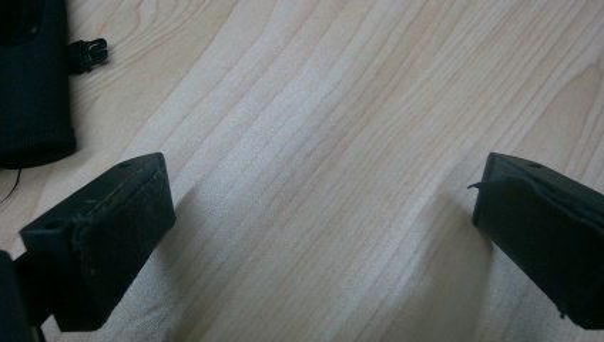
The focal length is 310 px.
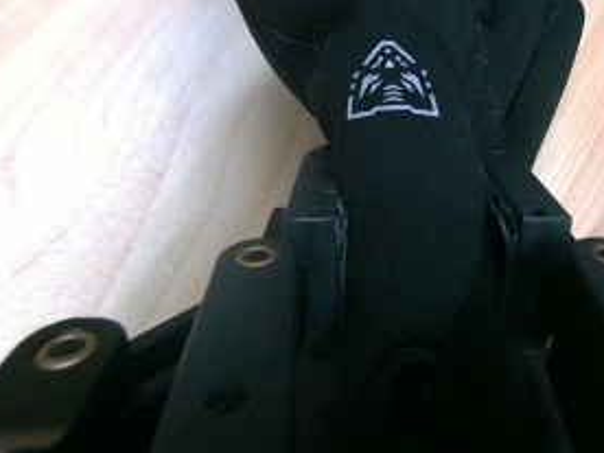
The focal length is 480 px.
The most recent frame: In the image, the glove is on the right.
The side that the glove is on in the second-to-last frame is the left.
